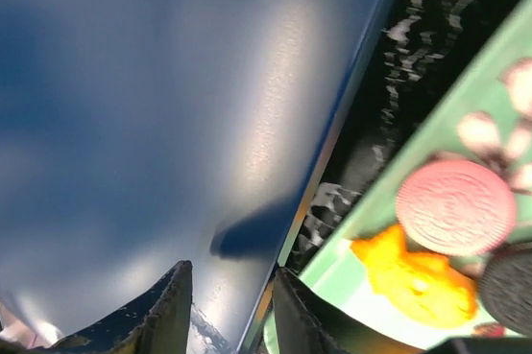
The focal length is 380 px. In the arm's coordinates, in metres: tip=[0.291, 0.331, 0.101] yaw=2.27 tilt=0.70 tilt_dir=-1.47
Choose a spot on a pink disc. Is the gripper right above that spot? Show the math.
Pink disc: pixel (454, 204)
Spot straight below the gripper: (240, 262)
Offset right in the image ~ 0.067 m
Offset up in the image ~ 0.018 m
Image right, in the arm's axes = (cos(yaw), sin(yaw)) = (cos(2.27), sin(2.27)) = (-0.644, 0.765)
Image up, in the arm's axes = (-sin(yaw), cos(yaw)) = (-0.765, -0.644)
Move = offset right * image right + offset up * image up = 0.067 * (-0.644, 0.765) + 0.018 * (-0.765, -0.644) = (-0.057, 0.040) m
Goal = tip + move = (0.291, 0.331) + (-0.057, 0.040) = (0.234, 0.371) m
Distance to move = sqrt((-0.057)**2 + 0.040**2) = 0.070 m
Lined up (within 0.02 m)? 0.070 >= 0.02, so no
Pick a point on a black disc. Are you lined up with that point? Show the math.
Black disc: pixel (508, 283)
Spot straight below the gripper: (240, 262)
Offset right in the image ~ 0.094 m
Offset up in the image ~ -0.009 m
Image right, in the arm's axes = (cos(yaw), sin(yaw)) = (cos(2.27), sin(2.27)) = (-0.644, 0.765)
Image up, in the arm's axes = (-sin(yaw), cos(yaw)) = (-0.765, -0.644)
Move = offset right * image right + offset up * image up = 0.094 * (-0.644, 0.765) + (-0.009) * (-0.765, -0.644) = (-0.054, 0.078) m
Goal = tip + move = (0.291, 0.331) + (-0.054, 0.078) = (0.237, 0.409) m
Distance to move = sqrt((-0.054)**2 + 0.078**2) = 0.095 m
Lined up (within 0.02 m)? 0.095 >= 0.02, so no
